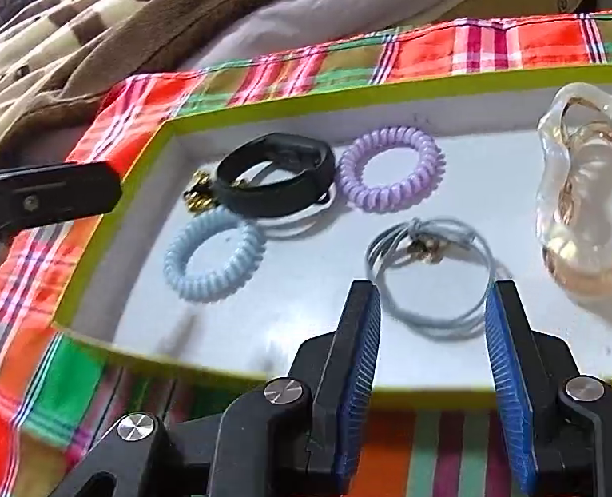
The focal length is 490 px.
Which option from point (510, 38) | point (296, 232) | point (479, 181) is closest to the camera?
point (479, 181)

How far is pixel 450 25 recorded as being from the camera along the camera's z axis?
287mm

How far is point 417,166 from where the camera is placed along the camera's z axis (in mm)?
223

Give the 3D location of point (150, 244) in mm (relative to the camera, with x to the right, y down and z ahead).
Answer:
(-90, 0, 275)

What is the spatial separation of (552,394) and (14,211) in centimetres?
16.0

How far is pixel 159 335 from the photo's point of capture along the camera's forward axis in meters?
0.231

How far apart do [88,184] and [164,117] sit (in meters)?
0.202

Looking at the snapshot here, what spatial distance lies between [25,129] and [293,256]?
412 millimetres

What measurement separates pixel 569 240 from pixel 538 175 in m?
0.069

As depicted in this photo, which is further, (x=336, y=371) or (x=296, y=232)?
(x=296, y=232)

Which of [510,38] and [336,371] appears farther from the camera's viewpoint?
[510,38]

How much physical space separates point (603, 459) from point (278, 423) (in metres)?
0.051

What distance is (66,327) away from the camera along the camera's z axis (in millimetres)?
222

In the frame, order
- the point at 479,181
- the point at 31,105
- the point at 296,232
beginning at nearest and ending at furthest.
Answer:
the point at 479,181 → the point at 296,232 → the point at 31,105

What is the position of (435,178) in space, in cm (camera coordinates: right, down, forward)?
(6.0, -3.3, 22.3)

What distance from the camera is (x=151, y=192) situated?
0.935 ft

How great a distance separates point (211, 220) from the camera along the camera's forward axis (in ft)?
0.840

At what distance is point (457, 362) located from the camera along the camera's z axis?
0.168 metres

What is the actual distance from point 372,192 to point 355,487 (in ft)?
0.417

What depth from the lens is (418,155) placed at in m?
0.238

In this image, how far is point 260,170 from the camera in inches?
10.90

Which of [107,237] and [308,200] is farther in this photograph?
[107,237]

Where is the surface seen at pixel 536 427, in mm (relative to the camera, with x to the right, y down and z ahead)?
(35, 31, 71)
